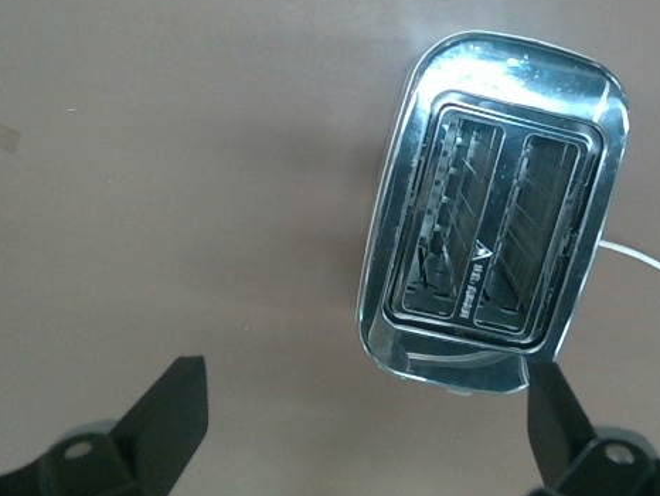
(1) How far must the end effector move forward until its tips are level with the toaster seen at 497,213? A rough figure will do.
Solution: around 8 inches
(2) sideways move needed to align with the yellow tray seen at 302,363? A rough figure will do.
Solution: not in frame
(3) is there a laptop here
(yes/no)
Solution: no
